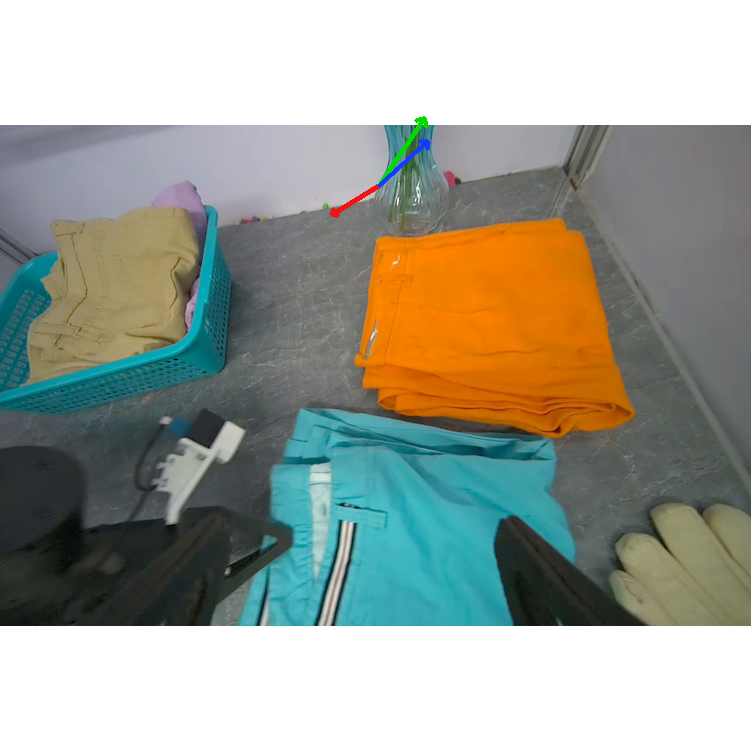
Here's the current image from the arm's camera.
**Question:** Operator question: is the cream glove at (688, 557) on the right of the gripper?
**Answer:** yep

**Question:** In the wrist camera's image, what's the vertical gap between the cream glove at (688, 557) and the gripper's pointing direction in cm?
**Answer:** down: 15.3

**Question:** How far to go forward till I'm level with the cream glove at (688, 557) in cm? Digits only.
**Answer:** 9.5

